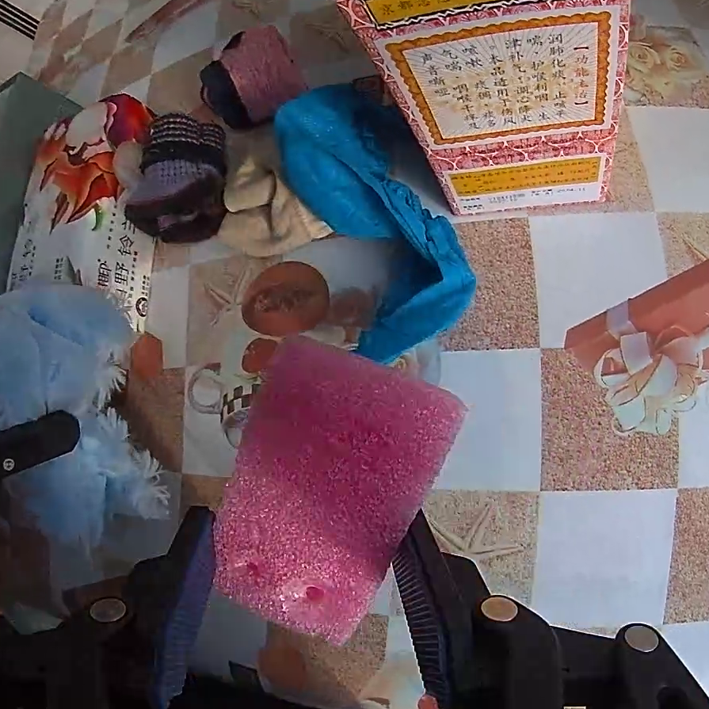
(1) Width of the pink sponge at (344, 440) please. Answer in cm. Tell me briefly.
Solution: Probably around 4.2 centimetres.
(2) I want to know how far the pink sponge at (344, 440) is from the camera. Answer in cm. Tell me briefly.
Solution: Roughly 10.6 centimetres from the viewpoint.
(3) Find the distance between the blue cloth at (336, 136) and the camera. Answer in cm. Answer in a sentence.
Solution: It's roughly 20.0 centimetres from the lens.
